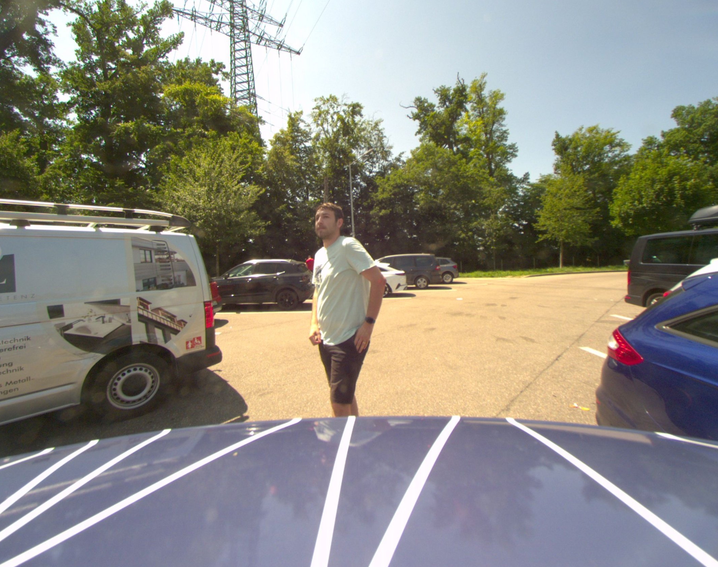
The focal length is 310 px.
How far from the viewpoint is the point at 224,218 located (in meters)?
15.5

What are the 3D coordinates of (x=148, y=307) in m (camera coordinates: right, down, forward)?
(-2.16, 0.24, 3.13)

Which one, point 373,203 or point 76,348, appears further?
point 373,203

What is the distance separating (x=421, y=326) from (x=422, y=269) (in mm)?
7605

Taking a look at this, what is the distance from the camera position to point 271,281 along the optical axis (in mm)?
9493

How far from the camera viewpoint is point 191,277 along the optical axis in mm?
3447

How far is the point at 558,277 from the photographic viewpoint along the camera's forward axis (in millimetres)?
21138

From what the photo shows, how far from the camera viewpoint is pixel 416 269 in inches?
579

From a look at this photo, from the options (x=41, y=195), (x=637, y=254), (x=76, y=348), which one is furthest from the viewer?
(x=41, y=195)

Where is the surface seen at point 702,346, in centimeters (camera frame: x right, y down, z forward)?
(159, 28, 148)

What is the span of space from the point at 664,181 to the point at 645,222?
10.9 feet

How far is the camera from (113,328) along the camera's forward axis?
2.91 m

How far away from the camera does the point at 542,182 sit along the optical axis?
131 feet

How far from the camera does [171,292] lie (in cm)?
329

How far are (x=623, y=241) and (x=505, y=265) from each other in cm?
1758

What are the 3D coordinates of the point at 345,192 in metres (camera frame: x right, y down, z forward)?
(-1.42, -9.25, 30.44)

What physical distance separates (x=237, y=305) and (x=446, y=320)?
6.20 m

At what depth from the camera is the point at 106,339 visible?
2885mm

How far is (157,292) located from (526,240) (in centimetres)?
3798

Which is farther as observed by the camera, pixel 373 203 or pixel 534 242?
pixel 534 242

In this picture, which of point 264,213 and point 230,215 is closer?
point 230,215

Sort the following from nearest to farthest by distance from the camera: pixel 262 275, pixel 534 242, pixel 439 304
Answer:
pixel 262 275, pixel 439 304, pixel 534 242

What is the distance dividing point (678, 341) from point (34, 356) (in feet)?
14.5
